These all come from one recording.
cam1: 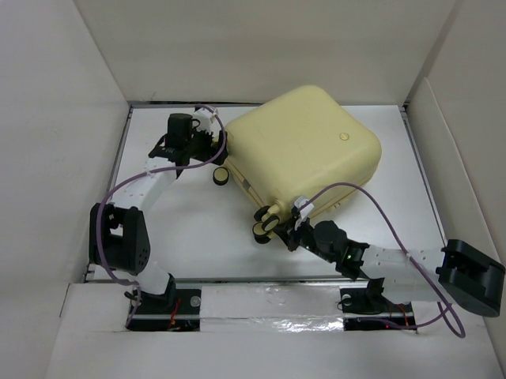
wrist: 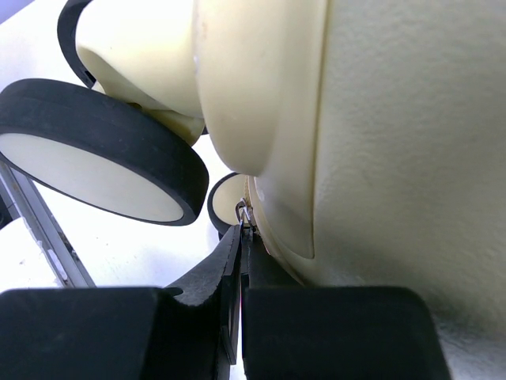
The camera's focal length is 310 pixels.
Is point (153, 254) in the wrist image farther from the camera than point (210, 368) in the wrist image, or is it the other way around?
point (153, 254) in the wrist image
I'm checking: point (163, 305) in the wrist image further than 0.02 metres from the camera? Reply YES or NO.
YES
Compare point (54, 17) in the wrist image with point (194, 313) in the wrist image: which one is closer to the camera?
point (194, 313) in the wrist image
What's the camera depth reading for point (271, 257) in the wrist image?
approximately 0.102 metres
